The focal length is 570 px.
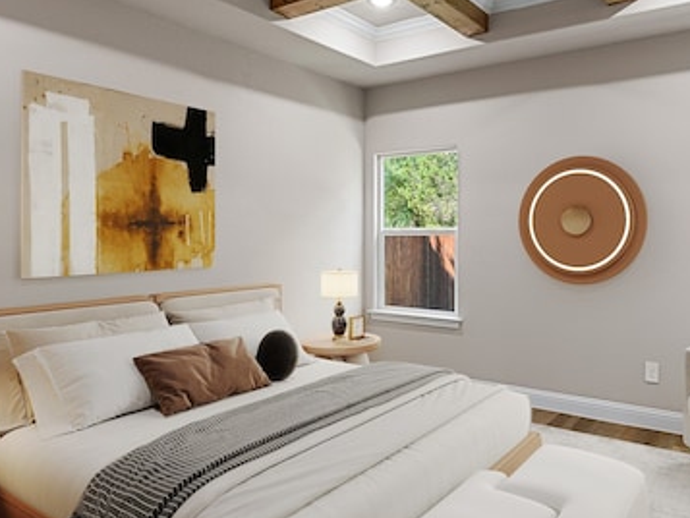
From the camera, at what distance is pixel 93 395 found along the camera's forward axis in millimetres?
2752

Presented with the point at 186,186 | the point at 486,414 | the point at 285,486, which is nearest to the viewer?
the point at 285,486

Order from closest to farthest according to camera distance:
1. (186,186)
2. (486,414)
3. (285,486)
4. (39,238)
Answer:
(285,486), (486,414), (39,238), (186,186)

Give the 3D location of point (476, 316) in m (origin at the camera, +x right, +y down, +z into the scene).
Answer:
(1.11, 0.47, 4.73)

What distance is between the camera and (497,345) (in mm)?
4609

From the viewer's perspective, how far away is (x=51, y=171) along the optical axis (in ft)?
10.7

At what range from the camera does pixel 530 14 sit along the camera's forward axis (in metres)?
3.79

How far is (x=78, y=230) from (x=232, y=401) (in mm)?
1330

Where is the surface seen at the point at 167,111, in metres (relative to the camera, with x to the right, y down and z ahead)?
(-1.12, -0.96, 3.79)

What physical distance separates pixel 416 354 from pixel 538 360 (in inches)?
45.2

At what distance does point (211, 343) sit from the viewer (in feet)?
10.7

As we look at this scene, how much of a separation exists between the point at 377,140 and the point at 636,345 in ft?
9.30

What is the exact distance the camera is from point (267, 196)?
14.8 feet

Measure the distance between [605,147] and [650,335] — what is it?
54.0 inches

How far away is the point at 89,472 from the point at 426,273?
11.1 ft

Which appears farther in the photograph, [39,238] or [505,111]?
[505,111]

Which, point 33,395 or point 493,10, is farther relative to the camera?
point 493,10

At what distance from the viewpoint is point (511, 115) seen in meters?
4.45

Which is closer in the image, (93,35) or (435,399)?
(435,399)

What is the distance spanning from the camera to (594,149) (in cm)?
403

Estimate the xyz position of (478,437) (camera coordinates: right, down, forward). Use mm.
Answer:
(596, 781, 2520)

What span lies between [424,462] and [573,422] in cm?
235

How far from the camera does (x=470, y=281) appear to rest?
4.75 metres
